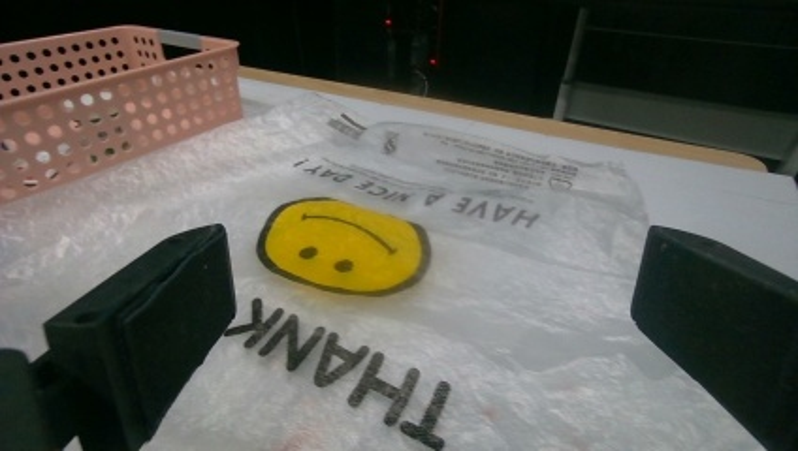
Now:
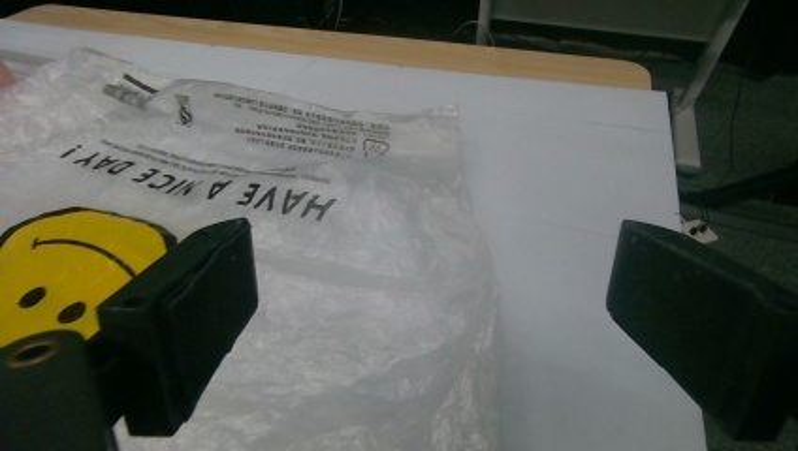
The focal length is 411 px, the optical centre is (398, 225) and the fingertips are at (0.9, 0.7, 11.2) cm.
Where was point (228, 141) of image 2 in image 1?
[426, 169]
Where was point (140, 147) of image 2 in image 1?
[353, 166]
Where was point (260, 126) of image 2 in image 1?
[460, 160]
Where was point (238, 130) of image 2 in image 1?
[438, 161]
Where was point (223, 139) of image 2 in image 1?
[421, 168]
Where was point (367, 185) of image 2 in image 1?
[568, 206]
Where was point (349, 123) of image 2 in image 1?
[543, 163]
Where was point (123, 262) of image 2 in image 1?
[378, 237]
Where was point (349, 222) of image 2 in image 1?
[554, 231]
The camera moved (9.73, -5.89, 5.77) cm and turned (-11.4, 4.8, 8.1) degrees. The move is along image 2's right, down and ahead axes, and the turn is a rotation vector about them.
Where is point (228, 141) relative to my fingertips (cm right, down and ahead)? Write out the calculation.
Same point in image 1: (426, 169)
Lens distortion: small
Without the rotation = (426, 169) rotated by (11.4, -4.8, -8.1) degrees = (378, 81)
Shift in x = 378 - 228 = 150 px
Pixels from centre = 378 - 398 = -20 px
Depth = (focal length · move right - pixels from centre · move ahead) / shift = (411 · 9.73 - (-20) · 5.77) / 150 = (3999.03 - (-115.4)) / 150 = 4114.43 / 150 = 27.4 cm
Right of the camera = (x - centre x) · depth / focal length = (228 - 398) · 27.4 / 411 = -11.3 cm
Down from the camera = (y - centre y) · depth / focal length = (141 - 225) · 27.4 / 411 = -5.6 cm
From the fingertips = (right, down, depth) - fingertips = (-11.3, -5.6, 27.4) - (0.9, 0.7, 11.2) = (-12.2, -6.3, 16.2) cm
Between the fingers? no
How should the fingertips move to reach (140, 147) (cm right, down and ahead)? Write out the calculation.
Same point in image 1: (353, 166)
Lens distortion: small
Without the rotation = (353, 166) rotated by (11.4, -4.8, -8.1) degrees = (300, 88)
Shift in x = 300 - 140 = 160 px
Pixels from centre = 300 - 398 = -98 px
Depth = (focal length · move right - pixels from centre · move ahead) / shift = (411 · 9.73 - (-98) · 5.77) / 160 = (3999.03 - (-565.46)) / 160 = 4564.49 / 160 = 28.5 cm
Right of the camera ≈ -18.1 cm
Down from the camera ≈ -5.5 cm
From the fingertips = (right, down, depth) - fingertips = (-18.1, -5.5, 28.5) - (0.9, 0.7, 11.2) = (-19.0, -6.2, 17.3) cm
Between the fingers? no
